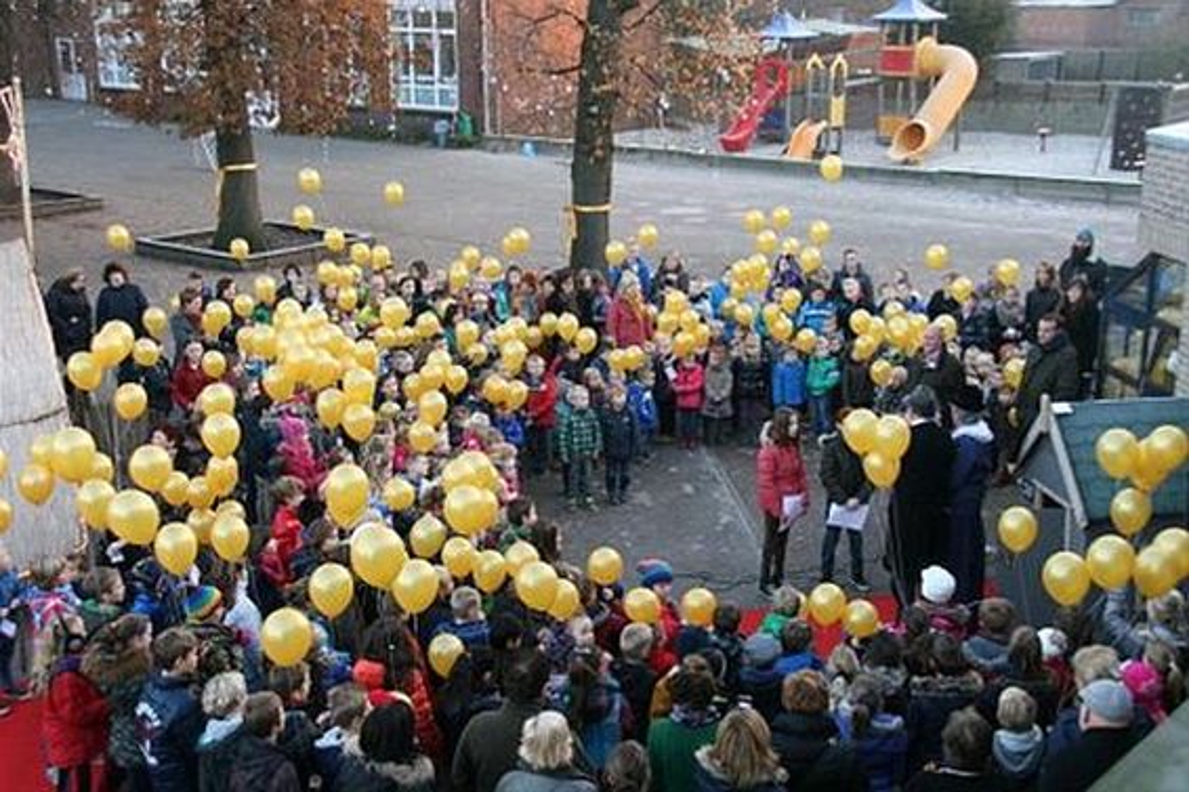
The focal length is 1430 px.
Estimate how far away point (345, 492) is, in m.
7.828
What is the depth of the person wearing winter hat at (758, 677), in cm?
627.7
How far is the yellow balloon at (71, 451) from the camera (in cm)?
826.6
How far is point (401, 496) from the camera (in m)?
8.508
